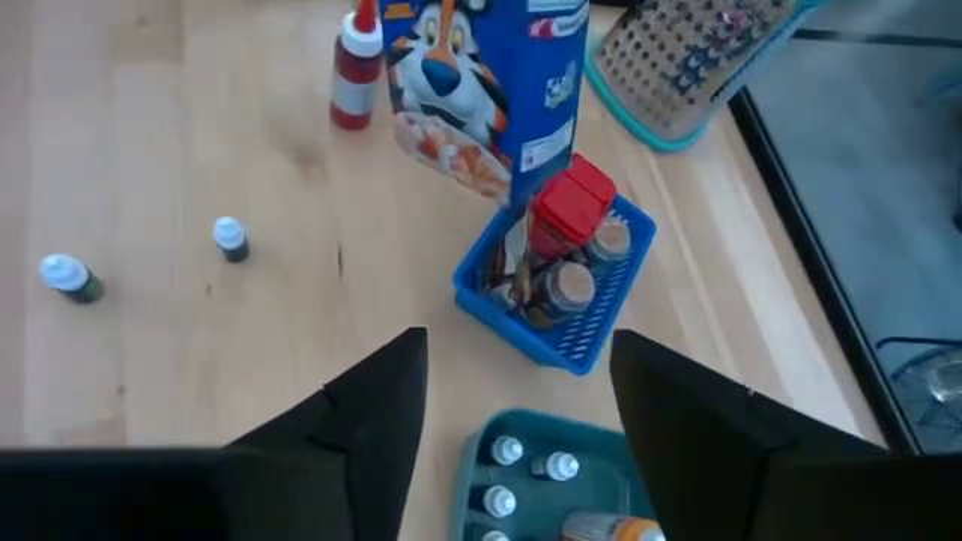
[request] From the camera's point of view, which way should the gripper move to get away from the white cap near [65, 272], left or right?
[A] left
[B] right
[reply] [B] right
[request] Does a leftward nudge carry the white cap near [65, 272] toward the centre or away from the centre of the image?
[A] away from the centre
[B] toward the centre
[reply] [A] away from the centre
